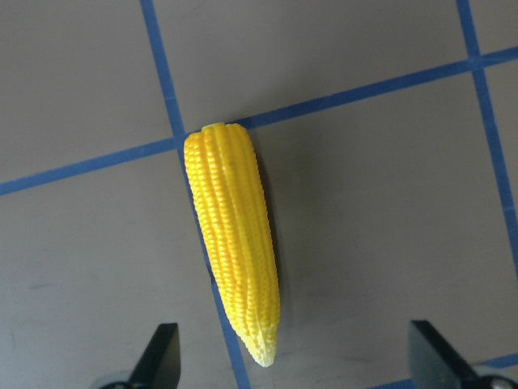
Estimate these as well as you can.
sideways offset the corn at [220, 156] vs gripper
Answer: 4.1 cm left
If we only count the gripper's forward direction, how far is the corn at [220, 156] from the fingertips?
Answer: 10.9 cm
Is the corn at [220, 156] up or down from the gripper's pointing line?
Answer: up
